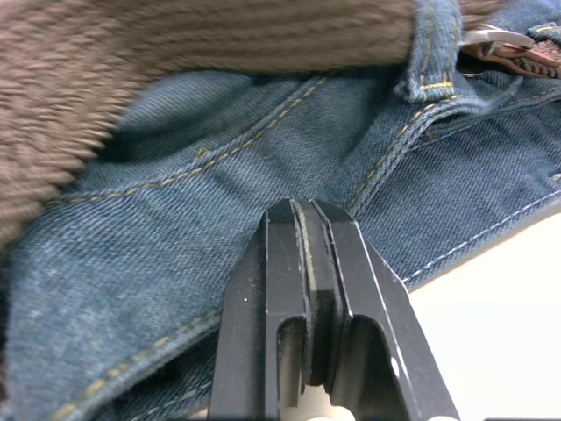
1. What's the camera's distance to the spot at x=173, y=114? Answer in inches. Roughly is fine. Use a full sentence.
The z-distance from the camera to the spot at x=173, y=114 is 4 inches.
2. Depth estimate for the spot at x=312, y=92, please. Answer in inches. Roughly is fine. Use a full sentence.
From the lens, the spot at x=312, y=92 is about 4 inches away.
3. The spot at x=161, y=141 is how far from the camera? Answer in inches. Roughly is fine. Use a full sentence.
From the lens, the spot at x=161, y=141 is about 4 inches away.
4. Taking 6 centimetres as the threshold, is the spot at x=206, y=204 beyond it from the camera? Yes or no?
Yes.
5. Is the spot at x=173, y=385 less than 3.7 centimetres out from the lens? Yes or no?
No.
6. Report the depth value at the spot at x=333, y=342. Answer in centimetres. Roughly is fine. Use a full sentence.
The distance from the camera to the spot at x=333, y=342 is 6 centimetres.
